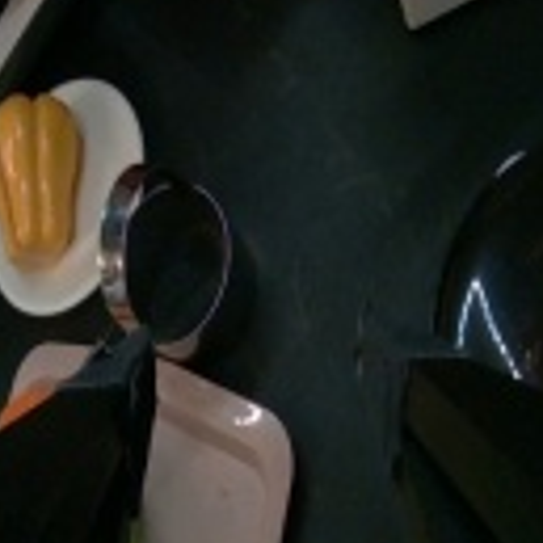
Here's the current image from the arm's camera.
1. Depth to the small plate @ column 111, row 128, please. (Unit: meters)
0.340 metres
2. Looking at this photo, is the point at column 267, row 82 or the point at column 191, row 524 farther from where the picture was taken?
The point at column 267, row 82
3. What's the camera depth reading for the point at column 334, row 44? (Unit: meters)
0.316 metres
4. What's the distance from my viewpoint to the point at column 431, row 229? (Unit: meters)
0.278 metres
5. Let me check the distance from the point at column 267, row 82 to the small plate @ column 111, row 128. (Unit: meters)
0.084 metres
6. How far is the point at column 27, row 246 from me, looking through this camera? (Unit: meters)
0.317 metres
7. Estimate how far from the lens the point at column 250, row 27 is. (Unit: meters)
0.335 metres
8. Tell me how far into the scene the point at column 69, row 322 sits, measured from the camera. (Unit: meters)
0.328 metres
